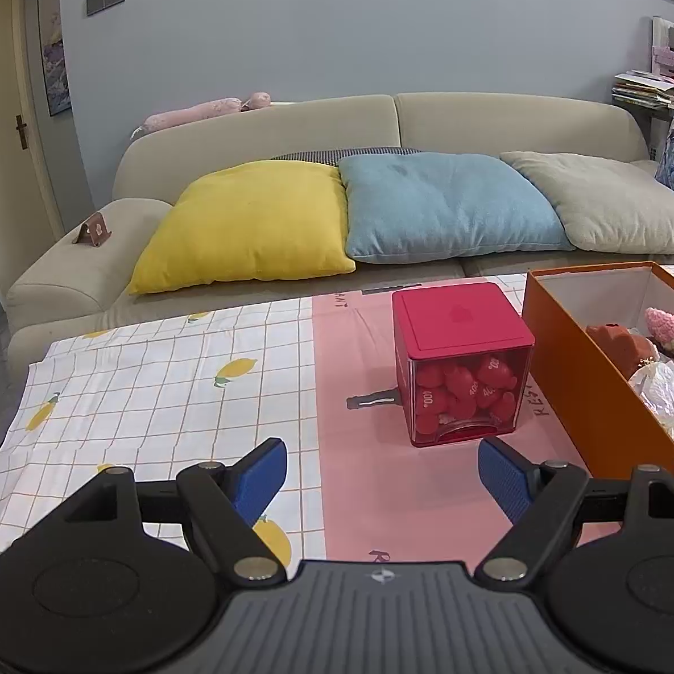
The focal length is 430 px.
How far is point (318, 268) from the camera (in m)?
0.707
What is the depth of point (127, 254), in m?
0.908
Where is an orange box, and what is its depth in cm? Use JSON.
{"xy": [606, 420], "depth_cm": 35.3}
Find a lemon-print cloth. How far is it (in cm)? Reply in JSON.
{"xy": [157, 399], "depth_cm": 51.1}
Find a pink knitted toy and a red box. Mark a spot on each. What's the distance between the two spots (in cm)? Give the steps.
Pink knitted toy: at (669, 330), depth ≈ 40.9 cm
Red box: at (463, 345), depth ≈ 37.4 cm
Offset across the image ≈ 25.9 cm
Depth offset = 40.9 − 37.4 = 3.5 cm
Distance = √(offset across the image² + depth offset²) = √(25.9² + 3.5²) = 26.1 cm
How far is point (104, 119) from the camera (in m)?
1.218
